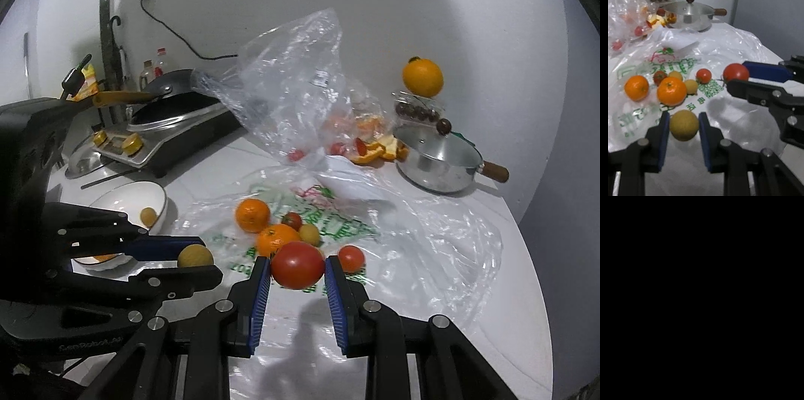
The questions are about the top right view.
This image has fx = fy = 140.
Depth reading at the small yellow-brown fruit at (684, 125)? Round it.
Roughly 4 inches
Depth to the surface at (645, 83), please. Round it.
Roughly 8 inches
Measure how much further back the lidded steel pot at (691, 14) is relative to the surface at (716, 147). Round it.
Roughly 10 inches
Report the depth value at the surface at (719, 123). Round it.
Roughly 8 inches
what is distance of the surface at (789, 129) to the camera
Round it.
Roughly 3 inches
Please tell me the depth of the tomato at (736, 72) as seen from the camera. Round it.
Roughly 5 inches
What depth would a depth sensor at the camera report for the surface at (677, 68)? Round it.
Roughly 11 inches
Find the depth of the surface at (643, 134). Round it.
Roughly 7 inches
